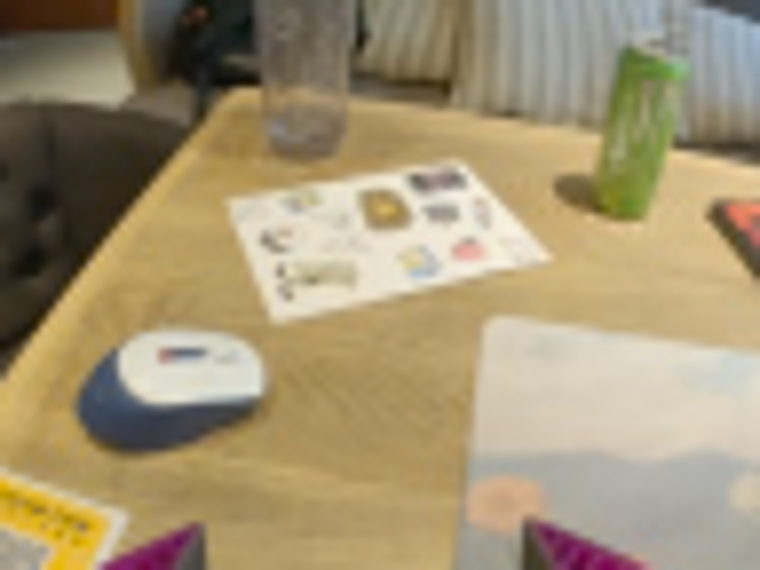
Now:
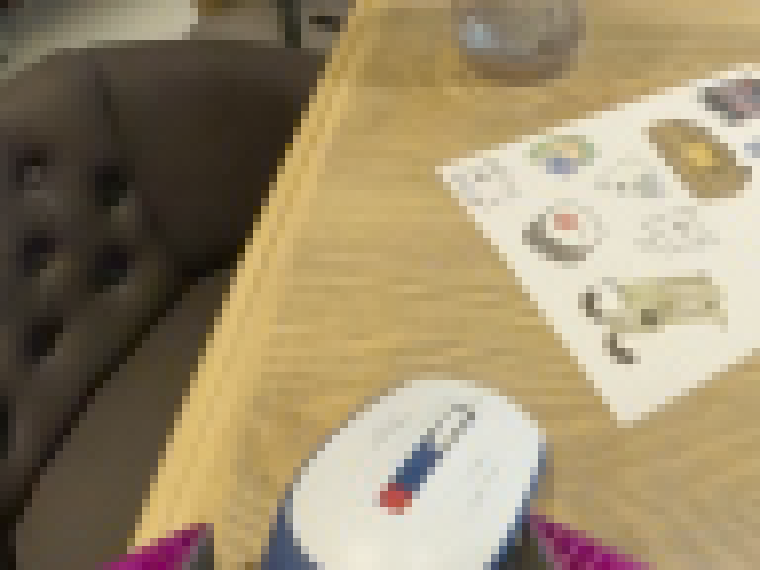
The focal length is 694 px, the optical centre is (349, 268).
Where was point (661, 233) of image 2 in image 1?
[338, 243]
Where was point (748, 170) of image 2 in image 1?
[414, 218]
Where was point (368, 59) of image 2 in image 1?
[214, 137]
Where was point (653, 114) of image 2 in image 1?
[369, 185]
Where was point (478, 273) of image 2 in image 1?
[229, 252]
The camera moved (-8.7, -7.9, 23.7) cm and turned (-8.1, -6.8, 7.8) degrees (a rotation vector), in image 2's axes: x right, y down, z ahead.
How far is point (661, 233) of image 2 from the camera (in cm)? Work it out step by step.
Match in image 1: (338, 243)
Lens distortion: too large to triangulate
Estimated depth ≈ 27.5 cm
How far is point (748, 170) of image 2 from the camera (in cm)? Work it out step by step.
Match in image 1: (414, 218)
Lens distortion: too large to triangulate
Estimated depth ≈ 29.2 cm
